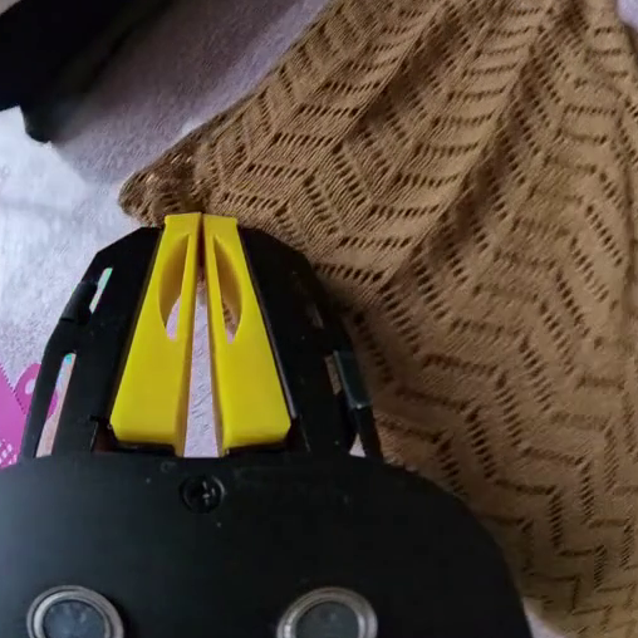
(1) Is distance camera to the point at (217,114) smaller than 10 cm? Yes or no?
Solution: no
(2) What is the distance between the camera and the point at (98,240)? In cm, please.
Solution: 20.2
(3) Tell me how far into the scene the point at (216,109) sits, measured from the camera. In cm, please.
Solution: 18.9
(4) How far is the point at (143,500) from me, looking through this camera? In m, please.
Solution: 0.049
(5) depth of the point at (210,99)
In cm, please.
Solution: 19.0
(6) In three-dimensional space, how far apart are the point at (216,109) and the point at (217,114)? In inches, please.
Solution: 0.9
